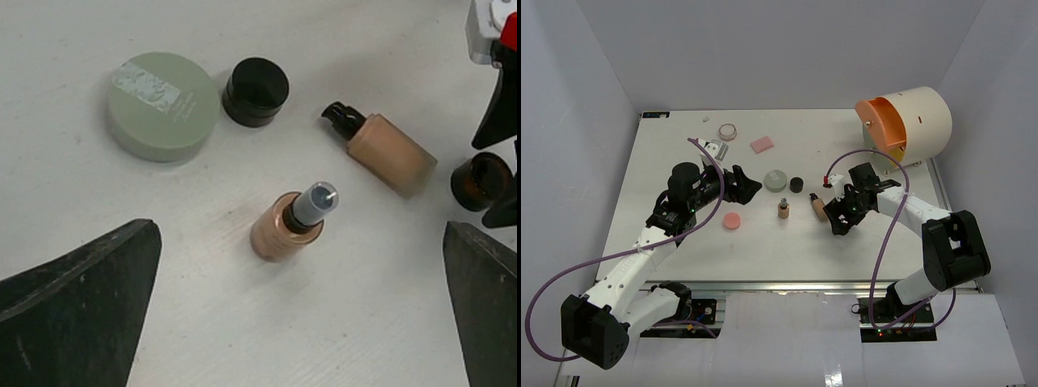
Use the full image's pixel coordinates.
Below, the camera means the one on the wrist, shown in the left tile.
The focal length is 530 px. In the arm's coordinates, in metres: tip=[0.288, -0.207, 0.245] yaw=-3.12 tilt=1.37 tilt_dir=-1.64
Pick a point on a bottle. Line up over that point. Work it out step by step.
Bottle: pixel (292, 225)
Where the gripper would land: (171, 348)
Error right in the picture ≈ 0.058 m
Error up in the picture ≈ 0.070 m
Picture right, in the arm's axes = (cos(yaw), sin(yaw)) = (cos(-3.12), sin(-3.12)) = (-1.000, -0.022)
Picture up, in the arm's axes = (-sin(yaw), cos(yaw)) = (0.022, -1.000)
Move = error right · picture right + error up · picture up = 0.058 · (-1.000, -0.022) + 0.070 · (0.022, -1.000) = (-0.056, -0.071) m
Target = tip + move = (0.288, -0.207) + (-0.056, -0.071) = (0.232, -0.278) m
Distance to move = √((-0.056)² + (-0.071)²) = 0.090 m
Lined up before moving (within 0.02 m)? 0.090 ≥ 0.02, so no
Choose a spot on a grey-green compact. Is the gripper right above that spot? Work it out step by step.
Grey-green compact: pixel (164, 104)
Where the gripper would land: (171, 348)
Error right in the picture ≈ -0.031 m
Error up in the picture ≈ 0.156 m
Picture right, in the arm's axes = (cos(yaw), sin(yaw)) = (cos(-3.12), sin(-3.12)) = (-1.000, -0.022)
Picture up, in the arm's axes = (-sin(yaw), cos(yaw)) = (0.022, -1.000)
Move = error right · picture right + error up · picture up = -0.031 · (-1.000, -0.022) + 0.156 · (0.022, -1.000) = (0.034, -0.155) m
Target = tip + move = (0.288, -0.207) + (0.034, -0.155) = (0.322, -0.362) m
Distance to move = √(0.034² + (-0.155)²) = 0.159 m
Lined up (within 0.02 m)? 0.159 ≥ 0.02, so no
